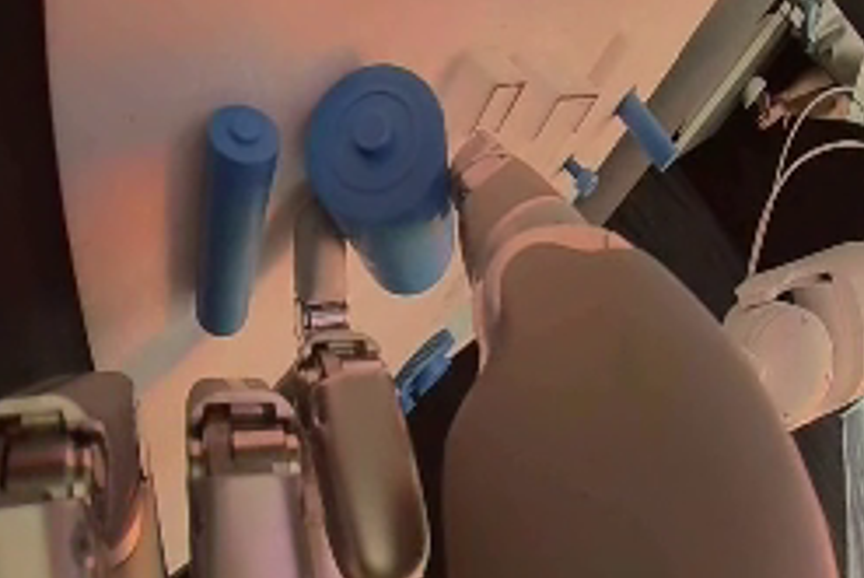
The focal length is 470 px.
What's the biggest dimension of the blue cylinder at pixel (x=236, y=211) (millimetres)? Approximately 47 mm.
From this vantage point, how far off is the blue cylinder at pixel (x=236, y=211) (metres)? Approximately 0.086 m.
